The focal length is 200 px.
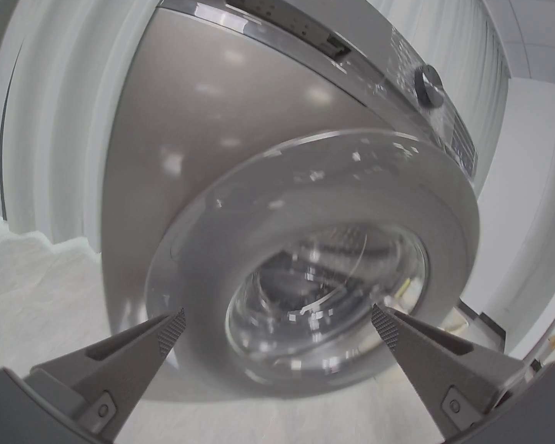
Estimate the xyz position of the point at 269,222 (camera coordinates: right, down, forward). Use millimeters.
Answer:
(-7, 0, 174)

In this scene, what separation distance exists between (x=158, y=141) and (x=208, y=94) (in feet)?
0.189

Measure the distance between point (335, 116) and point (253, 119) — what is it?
8.4cm

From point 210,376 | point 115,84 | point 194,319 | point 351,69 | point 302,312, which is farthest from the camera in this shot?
point 302,312

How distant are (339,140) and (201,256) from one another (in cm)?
15.5

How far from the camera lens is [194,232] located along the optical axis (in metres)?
0.159

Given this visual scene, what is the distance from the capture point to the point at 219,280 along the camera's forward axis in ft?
0.609

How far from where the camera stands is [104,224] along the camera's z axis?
0.518 feet

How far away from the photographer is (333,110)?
0.178 m

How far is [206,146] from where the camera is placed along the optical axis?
0.524 ft

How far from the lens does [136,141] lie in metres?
0.138

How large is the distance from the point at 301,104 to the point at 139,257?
0.732 feet

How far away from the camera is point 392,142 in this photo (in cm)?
15.7

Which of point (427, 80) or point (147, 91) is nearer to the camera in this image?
point (147, 91)

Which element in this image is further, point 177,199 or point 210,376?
point 210,376

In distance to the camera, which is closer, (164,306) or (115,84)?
(115,84)

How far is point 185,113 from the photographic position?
0.142 metres

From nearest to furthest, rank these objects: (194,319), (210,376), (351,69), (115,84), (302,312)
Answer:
(115,84) < (351,69) < (194,319) < (210,376) < (302,312)

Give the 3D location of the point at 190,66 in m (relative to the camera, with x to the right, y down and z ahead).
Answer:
(-0.070, -0.124, 0.125)

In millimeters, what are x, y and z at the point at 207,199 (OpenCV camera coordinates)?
(-55, -17, 150)

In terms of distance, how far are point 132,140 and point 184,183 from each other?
0.195 feet

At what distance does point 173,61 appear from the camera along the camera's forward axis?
118 millimetres

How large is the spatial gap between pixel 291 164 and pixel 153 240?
0.498ft
